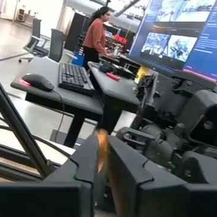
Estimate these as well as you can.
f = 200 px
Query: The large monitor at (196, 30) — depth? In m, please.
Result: 0.741m
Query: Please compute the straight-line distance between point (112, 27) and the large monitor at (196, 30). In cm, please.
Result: 395.7cm
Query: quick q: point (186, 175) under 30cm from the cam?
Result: yes
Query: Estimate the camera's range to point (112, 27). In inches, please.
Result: 172.9in
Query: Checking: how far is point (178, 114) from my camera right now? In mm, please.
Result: 253mm
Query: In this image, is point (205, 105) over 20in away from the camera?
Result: no
